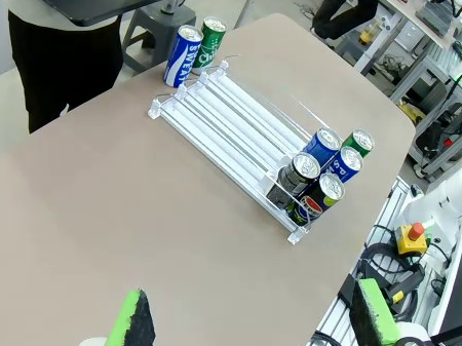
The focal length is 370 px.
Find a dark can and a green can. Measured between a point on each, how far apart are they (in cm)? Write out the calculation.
Dark can: pixel (301, 171), depth ≈ 60.2 cm
Green can: pixel (215, 28), depth ≈ 73.0 cm
Difference in the image plane ≈ 34.1 cm
Depth difference = 73.0 - 60.2 = 12.8 cm
Distance = √(difference in the image plane² + depth difference²) = √(34.1² + 12.8²) = 36.4 cm
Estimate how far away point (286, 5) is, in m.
3.164
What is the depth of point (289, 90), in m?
0.912
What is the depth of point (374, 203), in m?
0.814
